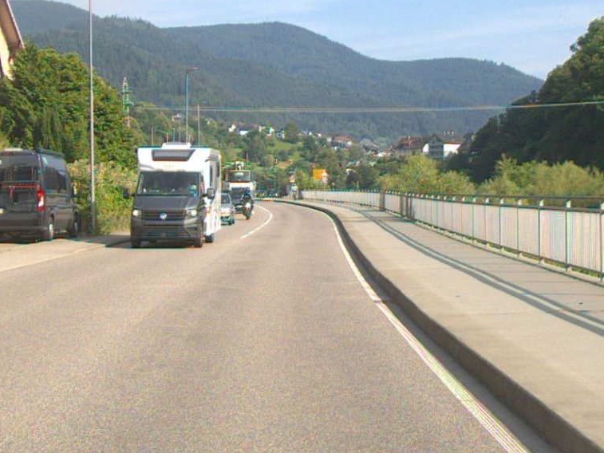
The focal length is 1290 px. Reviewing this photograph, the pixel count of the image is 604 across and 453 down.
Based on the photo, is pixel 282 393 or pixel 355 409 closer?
pixel 355 409

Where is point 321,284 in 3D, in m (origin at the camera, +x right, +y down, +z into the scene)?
(0.35, 0.95, 22.47)

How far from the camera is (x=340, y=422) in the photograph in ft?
29.3

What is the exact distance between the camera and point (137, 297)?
19.1 meters

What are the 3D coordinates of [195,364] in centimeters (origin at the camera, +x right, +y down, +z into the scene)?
(-97, 121, 1181)

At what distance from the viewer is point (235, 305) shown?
59.2ft

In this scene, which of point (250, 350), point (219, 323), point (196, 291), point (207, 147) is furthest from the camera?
point (207, 147)

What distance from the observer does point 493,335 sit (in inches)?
495

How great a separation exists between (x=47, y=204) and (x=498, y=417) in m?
28.3

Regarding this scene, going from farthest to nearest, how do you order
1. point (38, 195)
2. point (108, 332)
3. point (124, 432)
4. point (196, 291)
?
1. point (38, 195)
2. point (196, 291)
3. point (108, 332)
4. point (124, 432)

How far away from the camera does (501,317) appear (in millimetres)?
14324

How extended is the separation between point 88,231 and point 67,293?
905 inches

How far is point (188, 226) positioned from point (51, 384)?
85.4 ft

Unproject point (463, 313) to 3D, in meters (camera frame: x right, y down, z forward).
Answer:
(1.88, 0.97, 15.06)

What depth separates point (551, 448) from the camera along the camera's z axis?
8.04 meters

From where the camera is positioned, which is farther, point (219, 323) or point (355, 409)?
point (219, 323)

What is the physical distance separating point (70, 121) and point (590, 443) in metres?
61.5

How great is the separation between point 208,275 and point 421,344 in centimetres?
1086

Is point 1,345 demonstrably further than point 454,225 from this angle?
No

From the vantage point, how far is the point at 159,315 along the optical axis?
1650 cm

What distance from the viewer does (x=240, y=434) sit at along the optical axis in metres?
8.40

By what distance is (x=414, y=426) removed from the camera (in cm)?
880

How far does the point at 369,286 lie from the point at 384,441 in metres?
13.7
